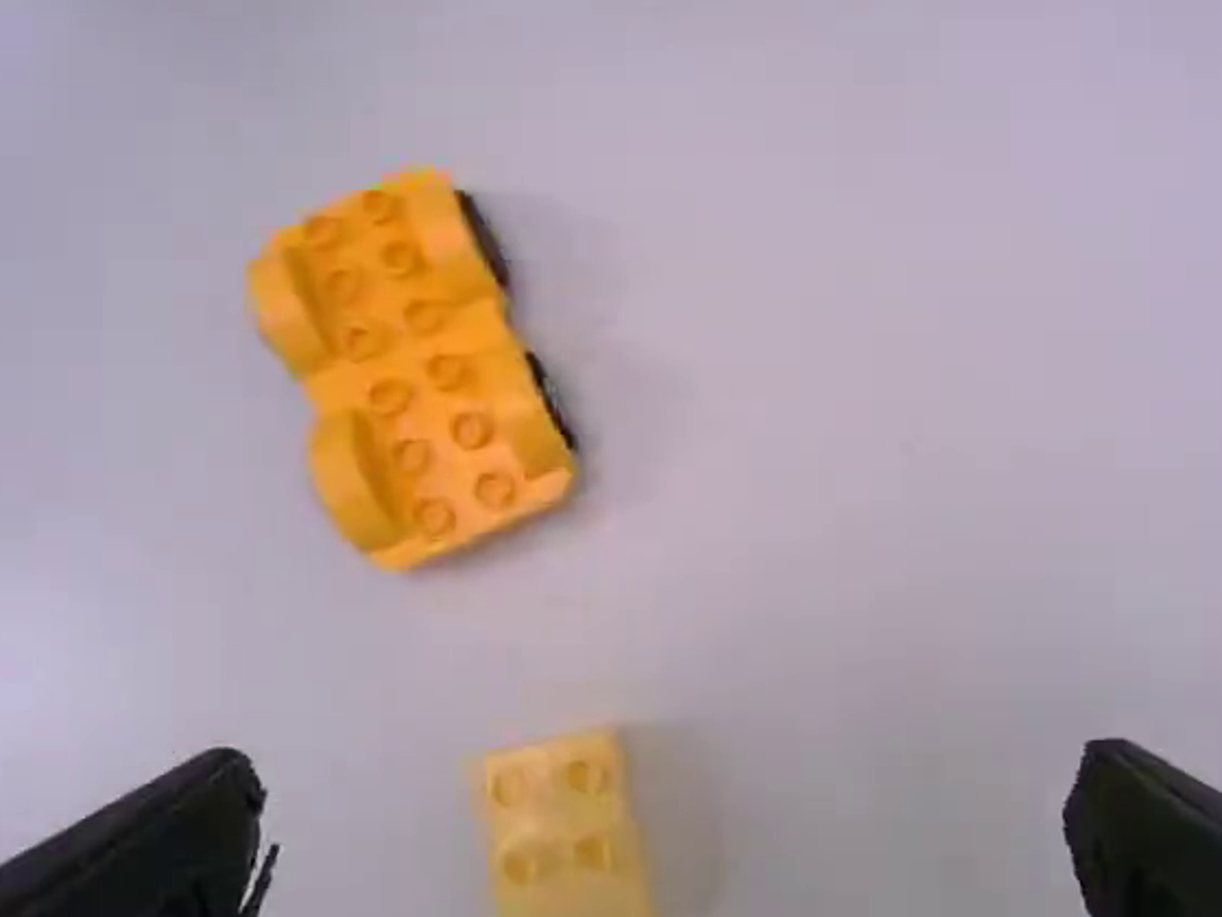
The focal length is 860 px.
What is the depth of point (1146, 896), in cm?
8.2
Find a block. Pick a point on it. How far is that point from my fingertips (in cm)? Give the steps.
Where the fingertips would meet: pixel (669, 793), depth ~ 9.5 cm
Block: pixel (564, 837), depth ~ 18.8 cm
Ahead = object depth - fingertip depth = 18.8 - 9.5 = 9.3 cm
Right of the fingertips ~ -2.3 cm
Down from the fingertips ~ 4.4 cm
Total distance = sqrt(ahead**2 + right**2 + down**2) = sqrt(9.3**2 + (-2.3)**2 + 4.4**2) = 10.5 cm
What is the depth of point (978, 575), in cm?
21.1
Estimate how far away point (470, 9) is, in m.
0.251
